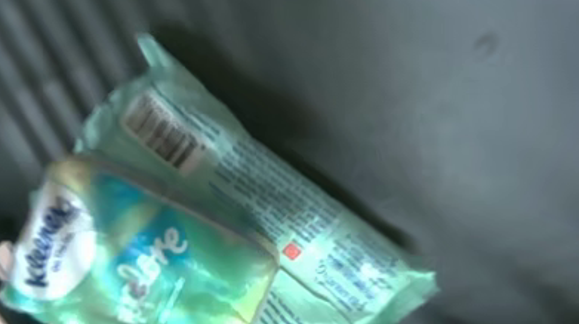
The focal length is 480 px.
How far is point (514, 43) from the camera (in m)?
0.16
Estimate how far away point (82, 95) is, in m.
0.18
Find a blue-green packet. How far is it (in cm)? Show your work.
Position in the image: (145, 271)
Endpoints: (29, 218), (250, 323)
Apparent span = sqrt((250 - 29)^2 + (323 - 218)^2) = 245 px
Real span ≈ 7.0 cm
Depth = focal length * real span / apparent span = 480 * 7.0 / 245 = 13.7 cm
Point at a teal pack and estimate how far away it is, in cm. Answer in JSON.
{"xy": [348, 286], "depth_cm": 16.5}
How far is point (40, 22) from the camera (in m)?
0.17
